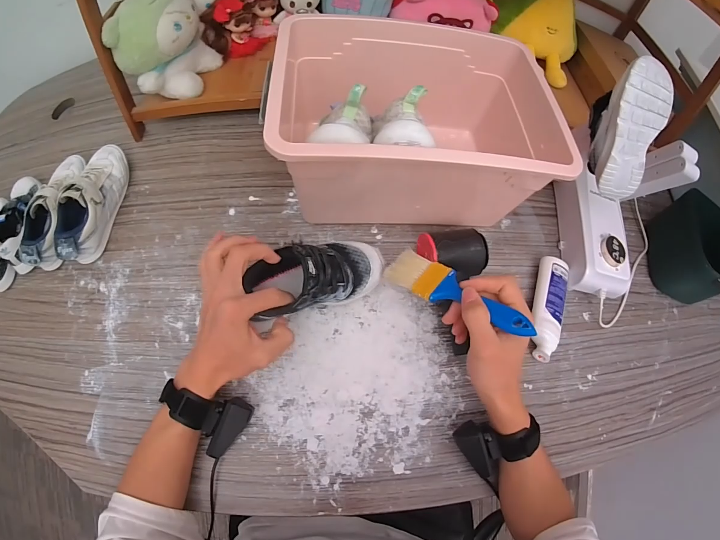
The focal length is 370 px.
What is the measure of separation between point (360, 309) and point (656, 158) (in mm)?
479

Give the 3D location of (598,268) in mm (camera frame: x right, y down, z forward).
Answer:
(320, -7, 424)

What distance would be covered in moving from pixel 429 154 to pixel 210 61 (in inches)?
16.36

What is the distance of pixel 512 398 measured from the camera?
32.7 centimetres

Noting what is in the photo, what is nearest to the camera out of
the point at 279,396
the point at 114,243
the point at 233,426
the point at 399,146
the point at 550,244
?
the point at 399,146

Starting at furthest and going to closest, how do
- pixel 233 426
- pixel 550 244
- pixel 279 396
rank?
1. pixel 550 244
2. pixel 279 396
3. pixel 233 426

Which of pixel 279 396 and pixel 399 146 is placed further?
pixel 279 396

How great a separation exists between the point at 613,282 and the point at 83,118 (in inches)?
36.57

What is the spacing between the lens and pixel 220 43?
0.502 meters

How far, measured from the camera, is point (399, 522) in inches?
17.82

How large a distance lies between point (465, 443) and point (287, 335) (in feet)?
0.726

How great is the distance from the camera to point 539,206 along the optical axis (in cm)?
52.2

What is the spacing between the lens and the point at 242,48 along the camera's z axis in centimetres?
50.9

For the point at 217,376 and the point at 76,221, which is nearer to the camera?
the point at 217,376

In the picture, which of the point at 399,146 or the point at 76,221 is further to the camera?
the point at 76,221

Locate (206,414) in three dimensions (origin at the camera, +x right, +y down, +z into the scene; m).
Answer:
(-0.159, 0.148, 0.339)

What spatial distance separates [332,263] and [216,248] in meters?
0.120

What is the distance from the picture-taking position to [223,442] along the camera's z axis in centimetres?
34.5

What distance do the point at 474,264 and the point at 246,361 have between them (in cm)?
27.4

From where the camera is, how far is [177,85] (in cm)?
45.2

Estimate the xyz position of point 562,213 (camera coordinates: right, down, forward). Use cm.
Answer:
(31.3, -9.1, 51.0)

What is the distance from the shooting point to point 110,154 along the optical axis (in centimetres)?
43.7

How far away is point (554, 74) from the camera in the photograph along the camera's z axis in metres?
0.569
